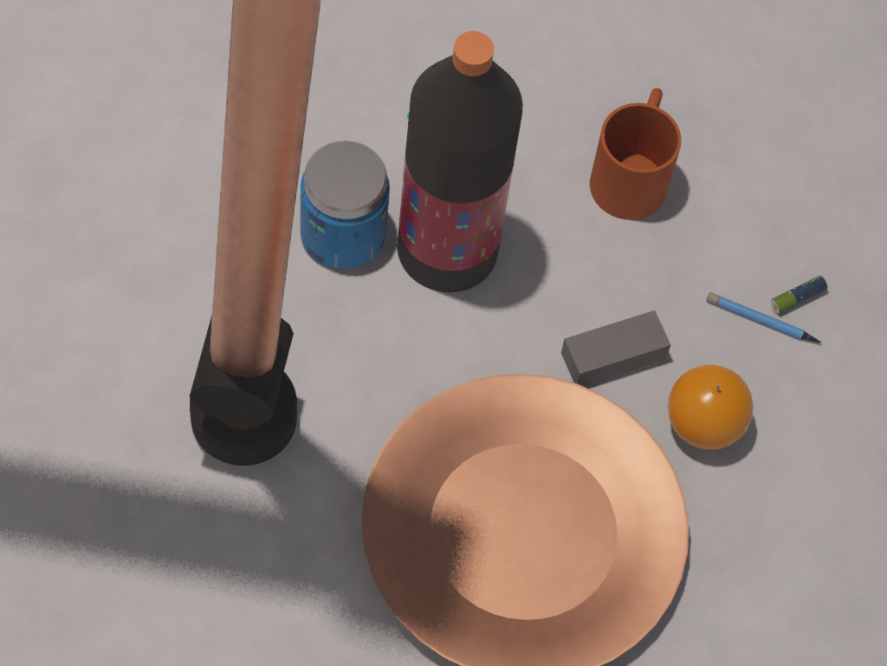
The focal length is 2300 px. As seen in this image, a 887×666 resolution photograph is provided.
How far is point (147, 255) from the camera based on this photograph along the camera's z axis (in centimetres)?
197.1

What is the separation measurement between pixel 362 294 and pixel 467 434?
0.160 metres

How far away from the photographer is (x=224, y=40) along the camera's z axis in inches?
81.60

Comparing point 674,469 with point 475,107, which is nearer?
point 475,107

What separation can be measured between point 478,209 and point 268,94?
466 mm

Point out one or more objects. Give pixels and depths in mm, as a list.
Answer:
- plate (525, 525): 1877 mm
- jar (344, 205): 1890 mm

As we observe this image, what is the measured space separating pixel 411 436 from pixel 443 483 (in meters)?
0.047

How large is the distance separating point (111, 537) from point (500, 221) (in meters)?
0.409

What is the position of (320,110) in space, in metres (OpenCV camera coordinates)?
(-0.110, -0.198, 2.046)

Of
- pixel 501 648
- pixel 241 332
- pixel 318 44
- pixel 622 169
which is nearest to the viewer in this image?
pixel 241 332

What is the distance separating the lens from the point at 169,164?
201.2 cm

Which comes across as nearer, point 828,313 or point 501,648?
point 501,648

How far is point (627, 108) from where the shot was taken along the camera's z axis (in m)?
1.972

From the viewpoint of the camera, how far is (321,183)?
1.897m

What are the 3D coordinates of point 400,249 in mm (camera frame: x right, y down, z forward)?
(-37, -71, 1966)

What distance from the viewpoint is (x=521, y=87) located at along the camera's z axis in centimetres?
207.0

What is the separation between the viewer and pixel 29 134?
79.40 inches

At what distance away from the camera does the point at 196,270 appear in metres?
1.967
